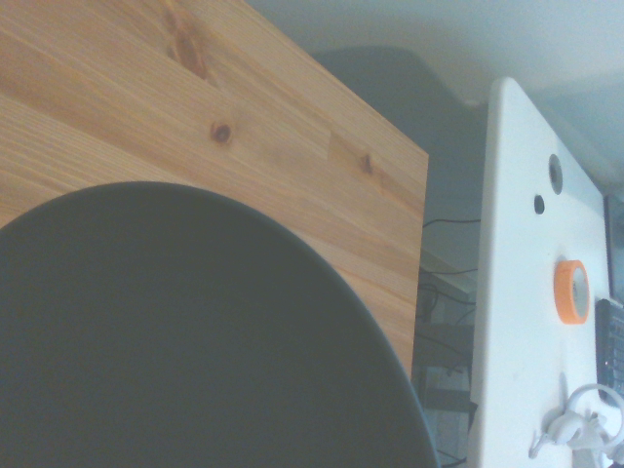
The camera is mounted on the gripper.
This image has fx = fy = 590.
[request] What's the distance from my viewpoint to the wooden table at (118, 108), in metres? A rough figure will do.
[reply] Roughly 0.39m.
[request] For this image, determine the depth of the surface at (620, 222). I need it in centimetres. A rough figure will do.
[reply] The camera is 123cm from the surface at (620, 222).
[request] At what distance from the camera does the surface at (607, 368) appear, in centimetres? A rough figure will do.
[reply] 107cm, roughly.
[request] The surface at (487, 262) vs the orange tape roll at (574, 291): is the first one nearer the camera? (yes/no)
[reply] Yes
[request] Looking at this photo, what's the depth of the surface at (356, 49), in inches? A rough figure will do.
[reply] Depth: 39in.
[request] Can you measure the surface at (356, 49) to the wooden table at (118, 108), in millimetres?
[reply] About 674mm, straight-line.
